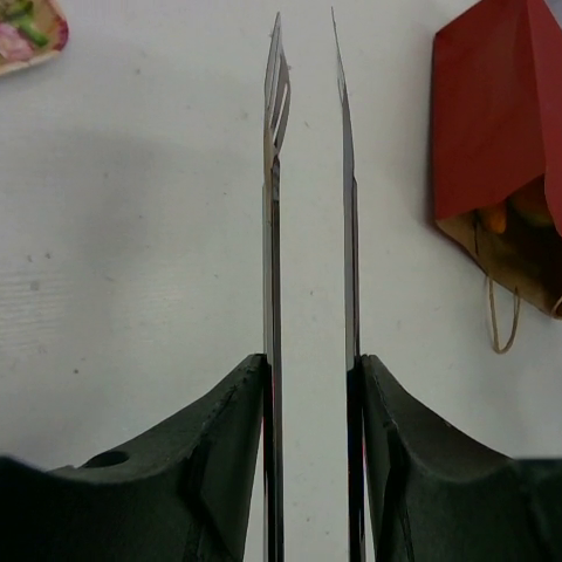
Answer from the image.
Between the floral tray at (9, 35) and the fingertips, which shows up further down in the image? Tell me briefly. In the image, the fingertips appear further down.
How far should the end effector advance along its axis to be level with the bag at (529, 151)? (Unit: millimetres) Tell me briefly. Approximately 264 millimetres.
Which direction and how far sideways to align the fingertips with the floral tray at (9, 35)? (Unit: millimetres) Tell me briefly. Something like 158 millimetres left.
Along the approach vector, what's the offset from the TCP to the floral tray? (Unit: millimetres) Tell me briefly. Still 165 millimetres.
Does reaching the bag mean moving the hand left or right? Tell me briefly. Right.
